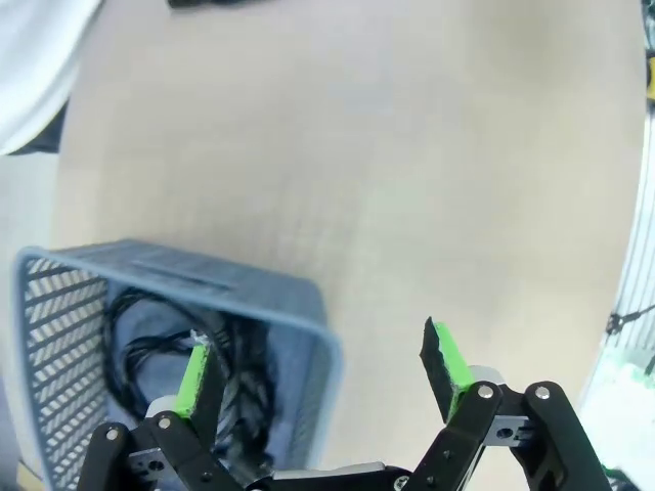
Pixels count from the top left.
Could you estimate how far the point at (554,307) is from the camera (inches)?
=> 12.6
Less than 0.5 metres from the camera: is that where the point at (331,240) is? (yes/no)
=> Yes
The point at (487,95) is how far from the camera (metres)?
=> 0.287
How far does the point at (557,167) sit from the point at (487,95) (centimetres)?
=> 9.5
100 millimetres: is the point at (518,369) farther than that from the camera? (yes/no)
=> Yes
